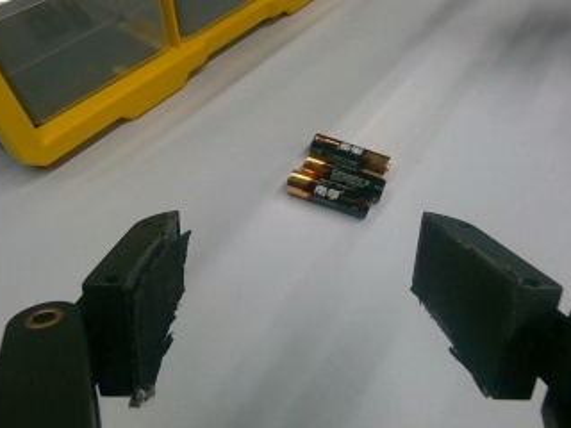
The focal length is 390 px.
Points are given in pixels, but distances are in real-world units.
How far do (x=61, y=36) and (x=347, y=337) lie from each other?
0.224m

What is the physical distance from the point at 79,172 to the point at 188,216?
0.274 feet

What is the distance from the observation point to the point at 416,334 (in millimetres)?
191

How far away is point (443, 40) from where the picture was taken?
0.343 m

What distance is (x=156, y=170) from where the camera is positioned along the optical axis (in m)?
0.247

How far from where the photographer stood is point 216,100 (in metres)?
0.288

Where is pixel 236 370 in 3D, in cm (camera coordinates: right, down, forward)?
(-2.3, 7.2, 17.7)

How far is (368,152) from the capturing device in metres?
0.240

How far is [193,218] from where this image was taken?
0.741ft

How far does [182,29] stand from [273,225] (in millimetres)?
168

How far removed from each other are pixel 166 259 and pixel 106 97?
0.680 feet

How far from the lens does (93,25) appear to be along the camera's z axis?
22.3 cm

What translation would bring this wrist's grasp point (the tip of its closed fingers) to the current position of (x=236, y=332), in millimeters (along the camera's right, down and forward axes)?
(-28, 50, 74)

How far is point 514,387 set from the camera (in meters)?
0.075

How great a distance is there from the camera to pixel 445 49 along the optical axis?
0.335 meters

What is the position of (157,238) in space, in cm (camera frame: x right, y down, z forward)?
(-2.9, 0.5, 8.5)

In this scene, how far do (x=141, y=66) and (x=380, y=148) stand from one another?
176mm

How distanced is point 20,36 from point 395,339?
24.2cm

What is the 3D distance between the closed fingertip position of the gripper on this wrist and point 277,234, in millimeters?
108

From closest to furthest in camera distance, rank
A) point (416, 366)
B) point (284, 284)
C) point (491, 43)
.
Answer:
1. point (416, 366)
2. point (284, 284)
3. point (491, 43)

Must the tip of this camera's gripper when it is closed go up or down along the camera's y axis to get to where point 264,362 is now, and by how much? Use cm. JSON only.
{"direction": "down", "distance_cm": 6.2}

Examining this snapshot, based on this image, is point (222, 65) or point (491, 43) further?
point (491, 43)

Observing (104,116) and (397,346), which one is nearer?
(397,346)

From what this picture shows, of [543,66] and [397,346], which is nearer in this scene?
[397,346]

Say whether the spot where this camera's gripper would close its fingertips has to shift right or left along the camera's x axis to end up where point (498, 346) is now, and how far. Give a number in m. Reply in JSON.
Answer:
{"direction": "right", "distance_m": 0.036}

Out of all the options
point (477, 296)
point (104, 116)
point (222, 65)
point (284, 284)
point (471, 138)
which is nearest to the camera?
point (477, 296)

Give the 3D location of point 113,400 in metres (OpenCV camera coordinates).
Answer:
(-0.076, 0.083, 0.167)
